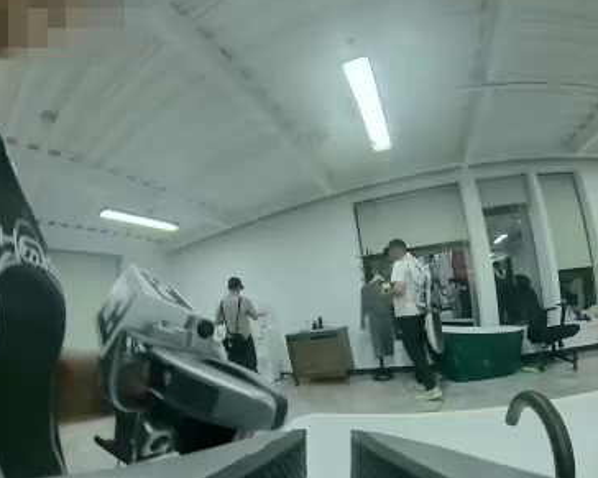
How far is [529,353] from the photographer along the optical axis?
79.46 inches

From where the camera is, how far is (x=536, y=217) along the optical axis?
2.481 metres

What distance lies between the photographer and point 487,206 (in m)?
2.885

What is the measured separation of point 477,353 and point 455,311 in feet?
2.818

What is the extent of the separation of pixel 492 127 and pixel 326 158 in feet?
6.351

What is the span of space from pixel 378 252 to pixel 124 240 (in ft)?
14.063

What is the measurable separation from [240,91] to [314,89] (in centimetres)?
61.6

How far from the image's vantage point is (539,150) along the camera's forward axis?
2.541 metres

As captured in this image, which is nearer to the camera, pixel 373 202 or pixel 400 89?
pixel 400 89

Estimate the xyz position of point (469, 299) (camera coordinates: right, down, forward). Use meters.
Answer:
(2.216, 0.694, 2.726)

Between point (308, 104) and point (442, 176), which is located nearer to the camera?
point (308, 104)

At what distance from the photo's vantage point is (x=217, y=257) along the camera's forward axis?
171.71 inches

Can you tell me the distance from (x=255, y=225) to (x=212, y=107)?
227.2cm

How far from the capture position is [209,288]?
14.073 feet

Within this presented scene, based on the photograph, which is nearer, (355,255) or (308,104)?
(308,104)

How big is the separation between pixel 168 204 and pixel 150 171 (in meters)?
0.799

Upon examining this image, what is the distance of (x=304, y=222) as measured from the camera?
382.9cm

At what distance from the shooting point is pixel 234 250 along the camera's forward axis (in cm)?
424.3

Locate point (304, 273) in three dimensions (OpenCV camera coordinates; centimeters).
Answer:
(7.8, 49.9, 363.6)

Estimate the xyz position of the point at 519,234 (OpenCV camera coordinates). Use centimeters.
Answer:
(289.8, -24.7, 263.0)

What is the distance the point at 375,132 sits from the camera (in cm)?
212.9
